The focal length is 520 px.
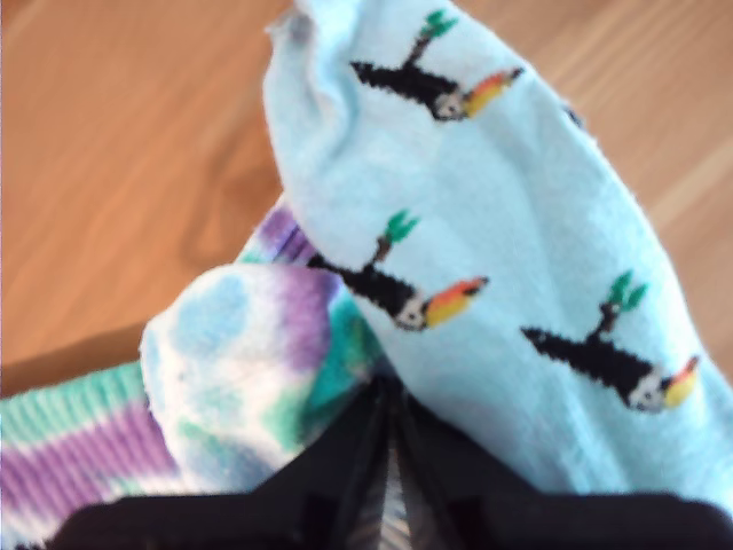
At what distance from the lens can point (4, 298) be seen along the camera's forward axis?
0.132 metres

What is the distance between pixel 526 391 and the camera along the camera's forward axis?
0.091m

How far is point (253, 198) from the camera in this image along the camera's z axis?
0.420 feet

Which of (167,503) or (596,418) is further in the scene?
(596,418)

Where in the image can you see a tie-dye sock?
(242, 356)

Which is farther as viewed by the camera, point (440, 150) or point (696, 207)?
point (696, 207)

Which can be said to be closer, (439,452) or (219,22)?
(439,452)

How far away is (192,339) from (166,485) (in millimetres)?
41

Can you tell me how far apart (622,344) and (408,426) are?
43mm

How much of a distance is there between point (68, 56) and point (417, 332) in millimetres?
102

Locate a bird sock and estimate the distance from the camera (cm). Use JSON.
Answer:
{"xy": [504, 264], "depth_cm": 9.4}

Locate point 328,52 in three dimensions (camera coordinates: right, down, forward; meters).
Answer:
(-0.009, -0.047, 0.106)

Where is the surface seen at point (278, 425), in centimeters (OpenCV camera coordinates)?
(-2.1, 3.1, 11.3)

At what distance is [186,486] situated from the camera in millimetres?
126

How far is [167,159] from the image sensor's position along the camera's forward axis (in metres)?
0.125

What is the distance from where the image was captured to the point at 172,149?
125 mm

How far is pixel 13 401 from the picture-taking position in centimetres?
13.1

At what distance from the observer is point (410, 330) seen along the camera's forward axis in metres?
0.097

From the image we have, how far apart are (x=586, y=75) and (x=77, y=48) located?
0.119 m
